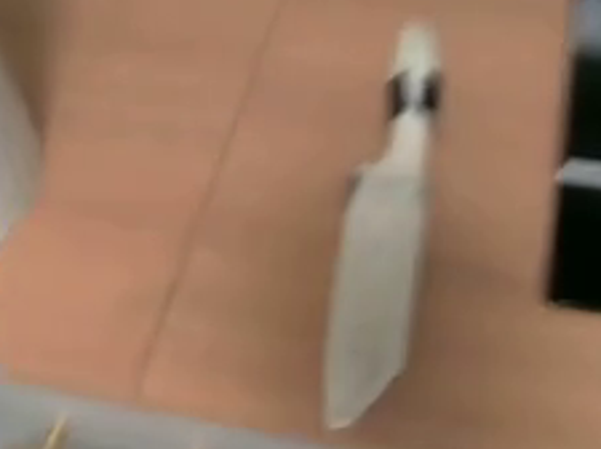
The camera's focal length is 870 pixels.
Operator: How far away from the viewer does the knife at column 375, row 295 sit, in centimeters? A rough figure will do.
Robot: Its depth is about 44 centimeters.
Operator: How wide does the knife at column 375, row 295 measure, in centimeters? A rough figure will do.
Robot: 4 centimeters
